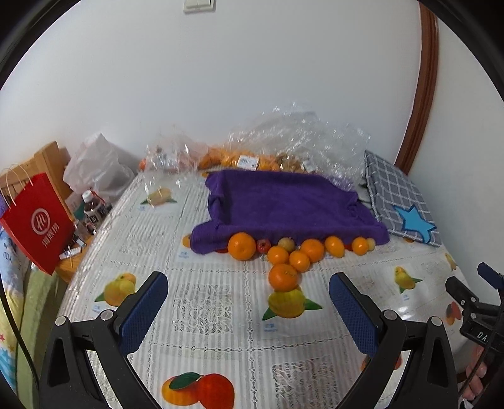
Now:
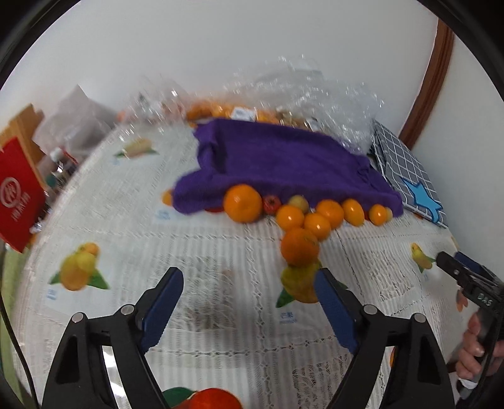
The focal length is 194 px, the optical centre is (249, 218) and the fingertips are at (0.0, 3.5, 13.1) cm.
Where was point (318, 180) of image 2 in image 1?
[308, 220]
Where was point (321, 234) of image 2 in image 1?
[301, 267]
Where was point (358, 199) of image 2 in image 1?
[339, 236]
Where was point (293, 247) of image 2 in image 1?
[276, 278]
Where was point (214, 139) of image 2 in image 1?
[221, 192]
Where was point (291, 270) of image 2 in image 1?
[276, 294]
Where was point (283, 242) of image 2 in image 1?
[270, 274]
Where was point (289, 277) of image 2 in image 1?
[274, 299]
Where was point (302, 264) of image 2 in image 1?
[285, 290]
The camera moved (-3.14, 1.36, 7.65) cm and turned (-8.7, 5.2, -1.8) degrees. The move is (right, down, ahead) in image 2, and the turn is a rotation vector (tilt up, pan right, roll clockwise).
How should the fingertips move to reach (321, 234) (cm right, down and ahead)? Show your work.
Match in image 1: (301, 267)
Lens distortion: small
Without the rotation = (301, 267) rotated by (8.7, -5.2, 1.8) degrees = (280, 237)
Parallax in x = 280 − 321 = -41 px
Pixels from centre = 280 − 249 = 31 px
Depth = (focal length × move right − pixels from centre × move ahead) / parallax = (194 × (-3.14) − 31 × 7.65) / (-41) = (-609.16 − 237.15) / (-41) = -846.31 / (-41) = 20.6 cm
Right of the camera ≈ 8.1 cm
Down from the camera ≈ 1.8 cm
From the fingertips = (right, down, depth) − fingertips = (8.1, 1.8, 20.6) − (0.0, 3.5, 13.1) = (8.1, -1.7, 7.5) cm
Between the fingers? no
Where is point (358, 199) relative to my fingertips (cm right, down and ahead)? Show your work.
Match in image 1: (339, 236)
Lens distortion: too large to triangulate
Estimated depth ≈ 25.7 cm
Right of the camera ≈ 16.4 cm
Down from the camera ≈ -2.7 cm
From the fingertips = (right, down, depth) − fingertips = (16.4, -2.7, 25.7) − (0.0, 3.5, 13.1) = (16.4, -6.2, 12.6) cm
Between the fingers? no
